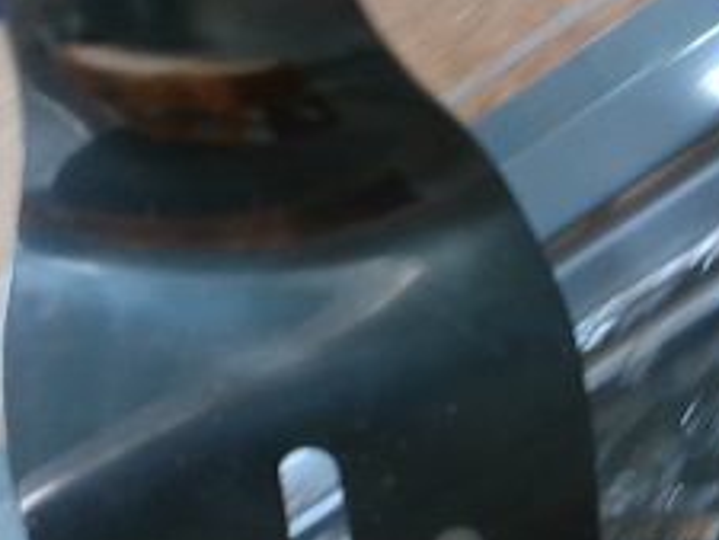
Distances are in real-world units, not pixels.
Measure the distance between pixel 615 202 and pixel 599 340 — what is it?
2.2cm

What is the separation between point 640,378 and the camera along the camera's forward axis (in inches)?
5.93

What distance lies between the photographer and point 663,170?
5.93 inches

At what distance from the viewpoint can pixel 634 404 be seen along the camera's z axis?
15.2cm

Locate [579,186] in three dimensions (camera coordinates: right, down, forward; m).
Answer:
(0.035, -0.013, 0.152)

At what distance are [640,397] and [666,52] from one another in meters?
0.054

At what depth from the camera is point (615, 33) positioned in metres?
0.154

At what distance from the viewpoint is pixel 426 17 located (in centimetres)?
21.9

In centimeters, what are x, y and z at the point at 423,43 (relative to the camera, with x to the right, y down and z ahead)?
(1.4, -5.1, 21.9)

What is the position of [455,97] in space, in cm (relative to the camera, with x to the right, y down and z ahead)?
(2.2, -3.9, 22.0)

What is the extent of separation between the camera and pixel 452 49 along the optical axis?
219mm

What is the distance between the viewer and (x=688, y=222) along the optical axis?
0.146 meters

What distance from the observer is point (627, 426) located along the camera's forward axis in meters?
0.153

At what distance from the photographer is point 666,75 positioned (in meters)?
0.151

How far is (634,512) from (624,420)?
16 millimetres
